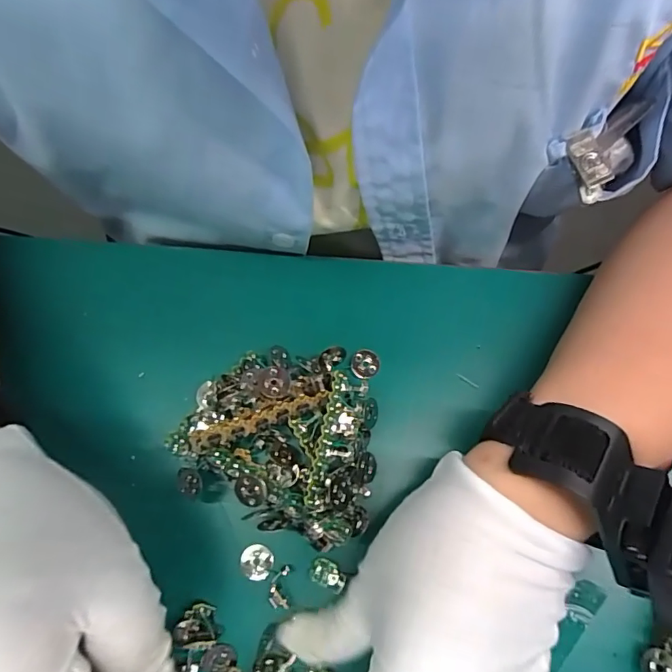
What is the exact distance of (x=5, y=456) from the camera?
0.180 m

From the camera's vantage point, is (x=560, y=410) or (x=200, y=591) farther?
(x=200, y=591)

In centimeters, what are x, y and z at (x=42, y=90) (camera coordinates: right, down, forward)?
(-11.3, -9.5, 20.9)

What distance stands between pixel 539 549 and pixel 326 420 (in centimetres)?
10.8

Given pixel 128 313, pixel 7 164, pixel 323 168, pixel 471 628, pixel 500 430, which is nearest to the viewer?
pixel 471 628

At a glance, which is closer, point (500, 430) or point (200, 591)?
point (500, 430)

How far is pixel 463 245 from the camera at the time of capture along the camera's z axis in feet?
0.906

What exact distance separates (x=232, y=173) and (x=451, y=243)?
4.82 inches

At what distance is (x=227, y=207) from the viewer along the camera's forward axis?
243 mm

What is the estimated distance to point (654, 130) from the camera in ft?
0.718

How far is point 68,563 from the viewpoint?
16.3 centimetres

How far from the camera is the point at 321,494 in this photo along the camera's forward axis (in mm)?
228

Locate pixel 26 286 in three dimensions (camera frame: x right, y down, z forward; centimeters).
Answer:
(-16.8, -2.6, 28.7)

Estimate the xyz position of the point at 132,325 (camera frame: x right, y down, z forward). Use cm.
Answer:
(-11.9, -0.5, 30.4)

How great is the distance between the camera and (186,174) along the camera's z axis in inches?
9.04

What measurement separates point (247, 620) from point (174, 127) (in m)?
0.219

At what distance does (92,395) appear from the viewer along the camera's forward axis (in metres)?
0.276

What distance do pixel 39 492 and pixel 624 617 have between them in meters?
0.251

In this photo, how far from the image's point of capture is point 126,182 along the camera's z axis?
251 millimetres

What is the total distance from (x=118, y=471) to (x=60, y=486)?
0.078 metres

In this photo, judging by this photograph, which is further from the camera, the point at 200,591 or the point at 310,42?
the point at 200,591

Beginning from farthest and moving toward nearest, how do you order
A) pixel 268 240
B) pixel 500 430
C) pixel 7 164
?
pixel 7 164
pixel 268 240
pixel 500 430

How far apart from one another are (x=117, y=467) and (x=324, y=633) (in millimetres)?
132
